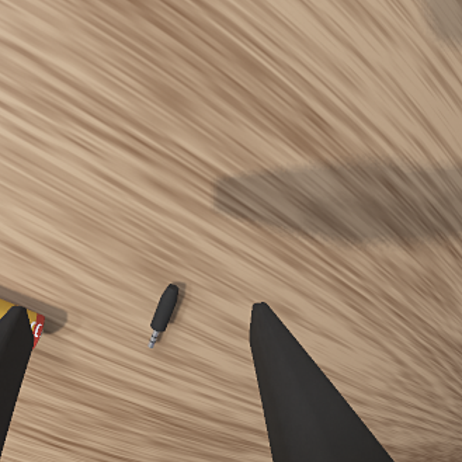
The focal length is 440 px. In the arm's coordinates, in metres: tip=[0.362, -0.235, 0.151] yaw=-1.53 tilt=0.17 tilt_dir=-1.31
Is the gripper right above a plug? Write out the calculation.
Plug: at (163, 312)
Spot straight below the gripper: (117, 197)
Offset right in the picture ≈ 0.019 m
Offset up in the picture ≈ -0.061 m
Picture right, in the arm's axes = (cos(yaw), sin(yaw)) = (cos(-1.53), sin(-1.53)) = (0.041, -0.999)
Picture up, in the arm's axes = (-sin(yaw), cos(yaw)) = (0.999, 0.041)
Move = offset right × picture right + offset up × picture up = 0.019 × (0.041, -0.999) + (-0.061) × (0.999, 0.041) = (-0.060, -0.021) m
New position = tip + move = (0.362, -0.235) + (-0.060, -0.021) = (0.302, -0.256) m
Distance to move = √((-0.060)² + (-0.021)²) = 0.064 m
Lined up (within 0.02 m)? 0.064 ≥ 0.02, so no
